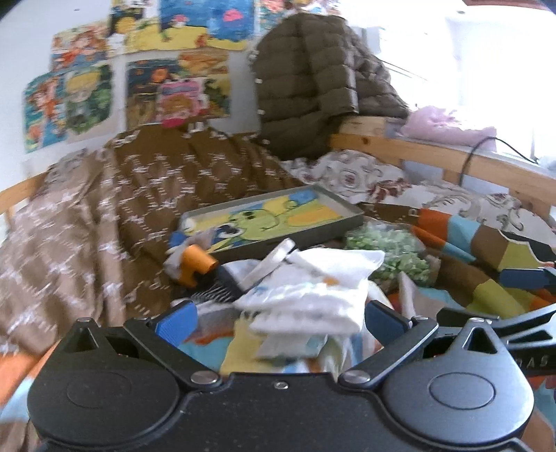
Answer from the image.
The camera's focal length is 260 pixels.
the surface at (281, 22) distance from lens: 78.2 cm
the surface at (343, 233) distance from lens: 46.2 cm
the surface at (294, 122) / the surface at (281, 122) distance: 5.7 cm
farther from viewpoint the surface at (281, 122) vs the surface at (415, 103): the surface at (415, 103)
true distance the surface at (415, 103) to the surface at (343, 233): 193.6 cm
